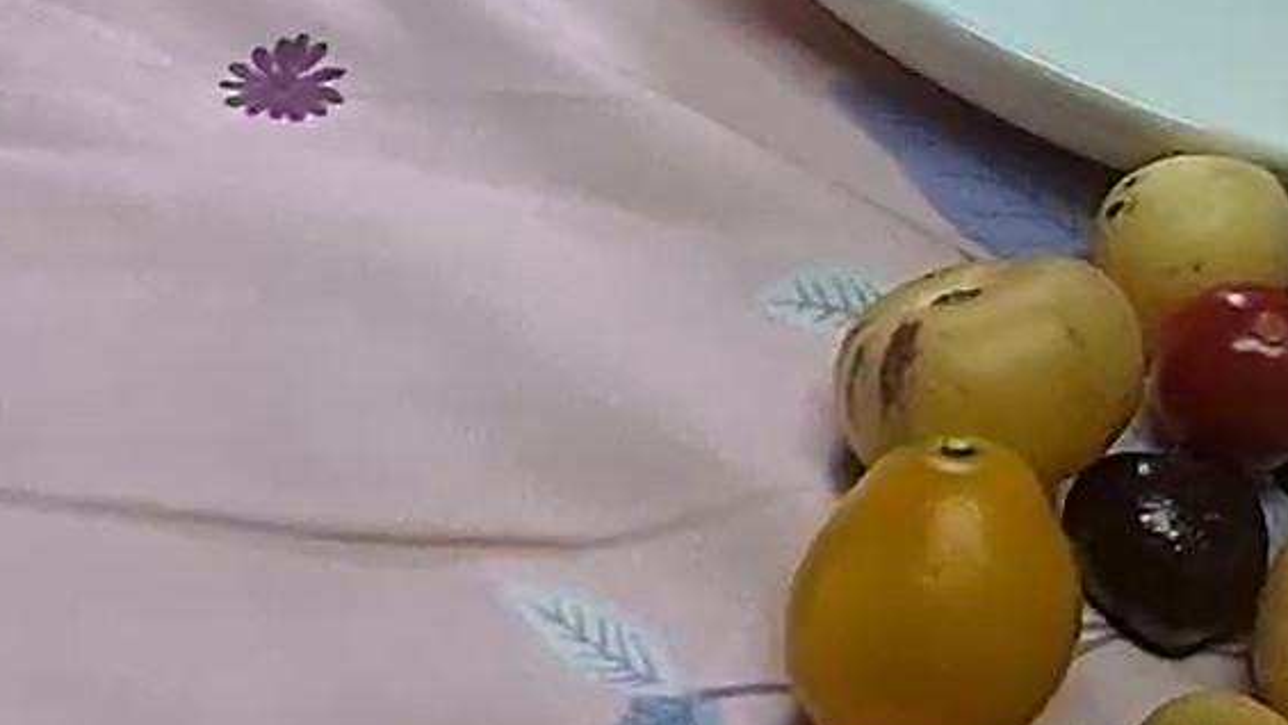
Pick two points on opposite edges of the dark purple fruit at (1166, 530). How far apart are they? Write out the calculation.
True size ≈ 3.0 cm
Edge pixels: (1142, 452), (1202, 645)
Size in pixels = √((1202 - 1142)² + (645 - 452)²) = 202 px
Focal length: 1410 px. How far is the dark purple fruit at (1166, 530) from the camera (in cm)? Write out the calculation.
Distance from the camera = focal length × true size / size in pixels = 1410 × 3.0 / 202 = 20.9 cm
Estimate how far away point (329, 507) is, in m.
0.196
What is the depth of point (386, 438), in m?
0.205
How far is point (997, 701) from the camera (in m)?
0.166
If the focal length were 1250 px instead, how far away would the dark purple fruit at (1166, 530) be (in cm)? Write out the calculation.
Distance from the camera = focal length × true size / size in pixels = 1250 × 3.0 / 202 = 18.6 cm
